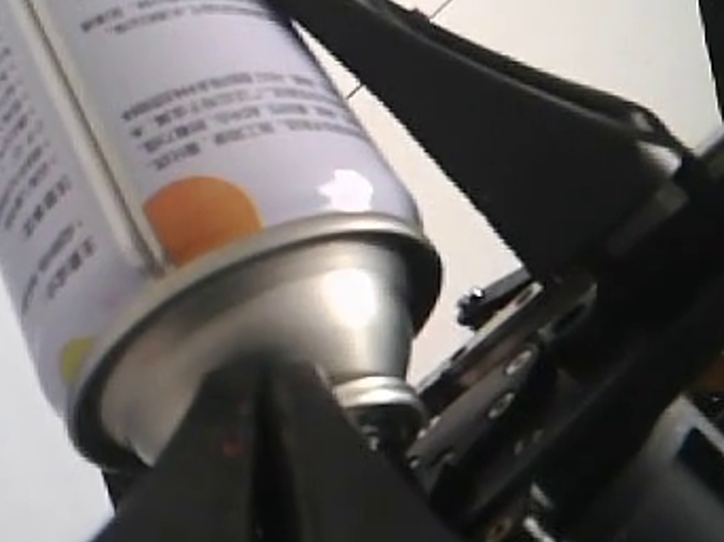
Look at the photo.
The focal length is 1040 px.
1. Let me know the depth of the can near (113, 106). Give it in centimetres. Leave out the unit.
13.1
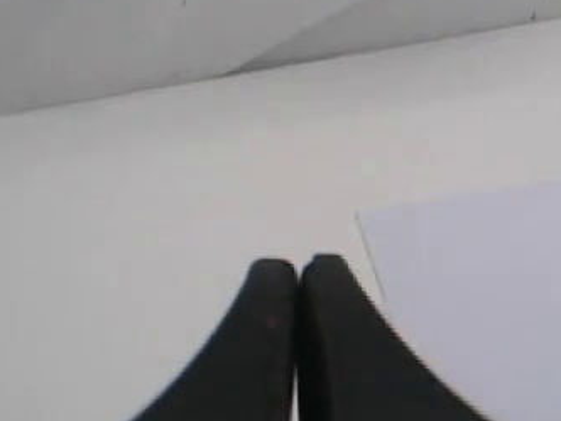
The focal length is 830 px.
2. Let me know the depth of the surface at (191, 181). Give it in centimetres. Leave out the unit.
57.8
